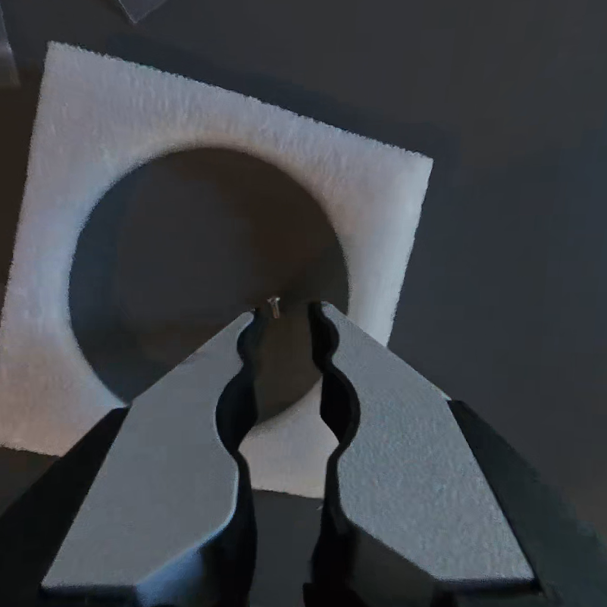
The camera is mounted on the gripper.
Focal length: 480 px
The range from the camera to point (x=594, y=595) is 2.3 inches.
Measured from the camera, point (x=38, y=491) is 2.9 inches away.
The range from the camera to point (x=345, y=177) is 6.1 inches.
